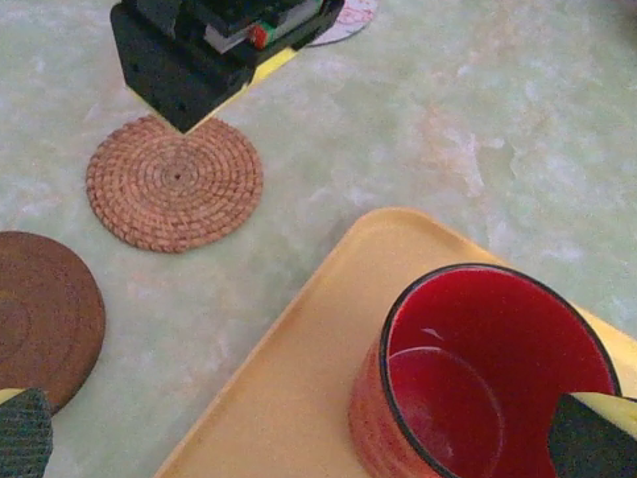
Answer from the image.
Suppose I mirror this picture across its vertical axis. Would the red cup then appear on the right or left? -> Left.
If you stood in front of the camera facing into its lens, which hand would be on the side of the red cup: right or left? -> Left.
